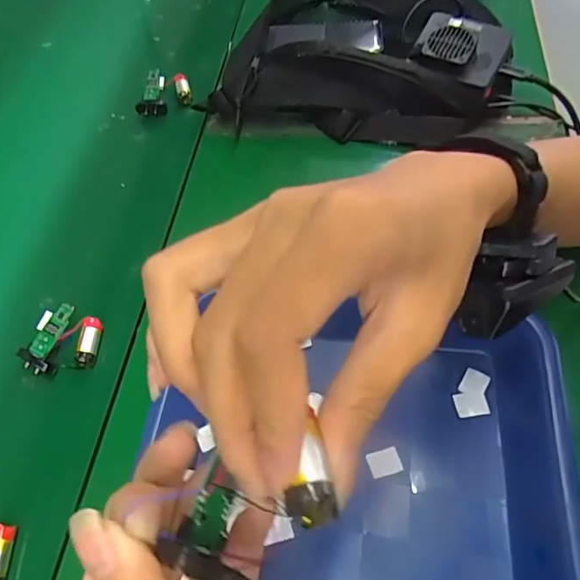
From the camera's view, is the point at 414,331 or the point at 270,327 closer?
the point at 270,327

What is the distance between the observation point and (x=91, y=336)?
0.39 meters

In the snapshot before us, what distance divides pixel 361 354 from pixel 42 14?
33.28 inches

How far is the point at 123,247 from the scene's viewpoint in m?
0.45

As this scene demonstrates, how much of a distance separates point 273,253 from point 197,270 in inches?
1.08

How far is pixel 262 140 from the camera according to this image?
509 mm

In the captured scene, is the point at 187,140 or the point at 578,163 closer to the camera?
the point at 578,163

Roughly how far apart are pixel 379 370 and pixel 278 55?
39.5 cm

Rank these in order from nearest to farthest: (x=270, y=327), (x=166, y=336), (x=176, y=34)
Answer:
(x=270, y=327) → (x=166, y=336) → (x=176, y=34)

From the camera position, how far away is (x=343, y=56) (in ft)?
1.49

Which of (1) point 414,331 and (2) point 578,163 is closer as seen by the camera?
(1) point 414,331

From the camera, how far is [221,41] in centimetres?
61.9

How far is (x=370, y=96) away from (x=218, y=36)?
0.26 meters

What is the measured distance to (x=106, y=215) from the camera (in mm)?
473

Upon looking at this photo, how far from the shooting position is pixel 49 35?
0.76 meters

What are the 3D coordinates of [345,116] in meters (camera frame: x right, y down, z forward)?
(0.054, -0.169, 0.491)

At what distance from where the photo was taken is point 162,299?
0.16m

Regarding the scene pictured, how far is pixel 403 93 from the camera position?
0.46m

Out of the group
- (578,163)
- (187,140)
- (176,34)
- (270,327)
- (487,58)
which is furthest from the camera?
(176,34)

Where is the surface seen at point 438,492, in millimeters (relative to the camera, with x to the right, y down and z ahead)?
(90, 123, 324)

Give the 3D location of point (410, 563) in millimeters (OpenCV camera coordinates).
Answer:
(68, 156, 306)

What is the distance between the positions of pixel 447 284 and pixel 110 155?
0.43m
